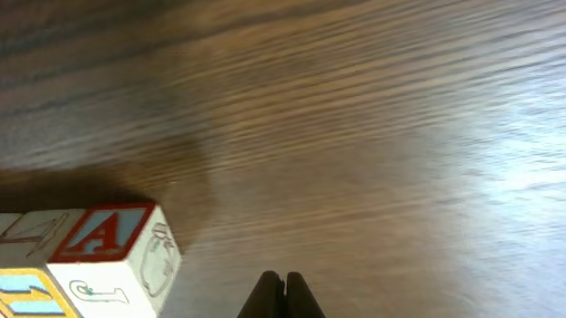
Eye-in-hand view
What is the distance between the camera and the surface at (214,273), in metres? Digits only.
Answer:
0.160
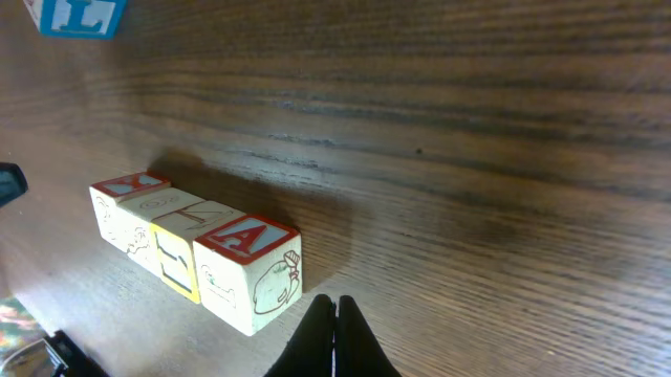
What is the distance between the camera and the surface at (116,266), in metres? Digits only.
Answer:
0.276
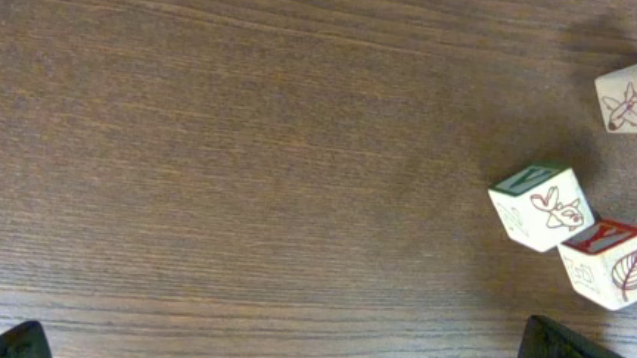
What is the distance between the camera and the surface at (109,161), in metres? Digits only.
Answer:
0.228
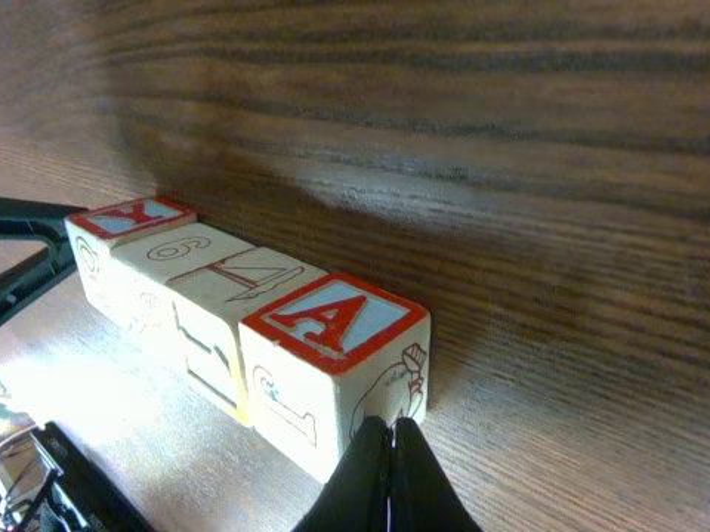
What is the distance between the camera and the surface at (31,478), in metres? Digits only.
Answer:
1.953
